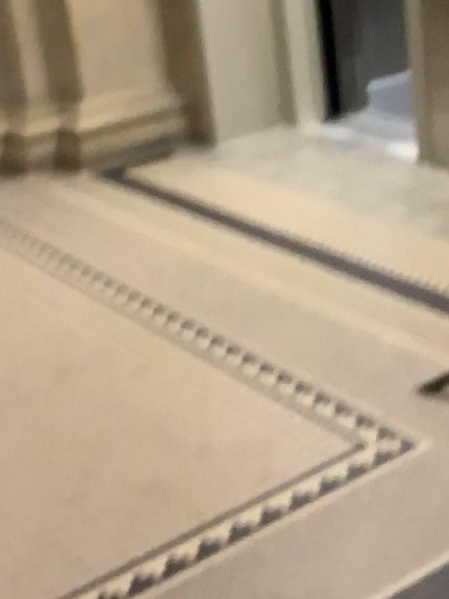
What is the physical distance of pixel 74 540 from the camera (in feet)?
8.27

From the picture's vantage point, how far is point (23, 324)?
351cm

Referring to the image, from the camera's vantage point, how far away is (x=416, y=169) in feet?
14.2

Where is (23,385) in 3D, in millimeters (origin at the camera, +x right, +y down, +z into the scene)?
(-519, 220, 3158)

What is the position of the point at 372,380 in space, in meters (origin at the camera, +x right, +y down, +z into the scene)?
(0.37, 0.20, 2.96)

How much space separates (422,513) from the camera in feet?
8.05

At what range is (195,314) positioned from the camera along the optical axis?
343 centimetres

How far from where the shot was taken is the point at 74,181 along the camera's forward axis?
4703mm

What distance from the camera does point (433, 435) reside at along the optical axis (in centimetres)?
271

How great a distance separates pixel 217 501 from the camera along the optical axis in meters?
2.57

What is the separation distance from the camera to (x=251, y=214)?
411 cm
